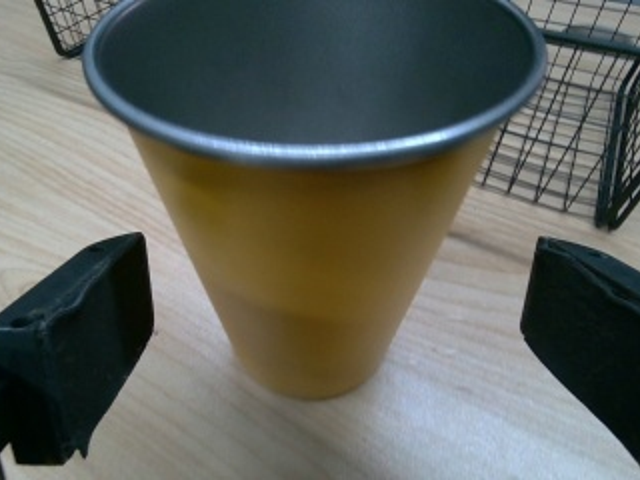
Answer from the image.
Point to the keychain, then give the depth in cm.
Not visible.
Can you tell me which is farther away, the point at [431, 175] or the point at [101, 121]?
The point at [101, 121].
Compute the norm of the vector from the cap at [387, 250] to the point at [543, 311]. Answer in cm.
No cap in view.
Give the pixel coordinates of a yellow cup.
[319, 201]
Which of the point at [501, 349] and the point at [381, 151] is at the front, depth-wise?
The point at [381, 151].
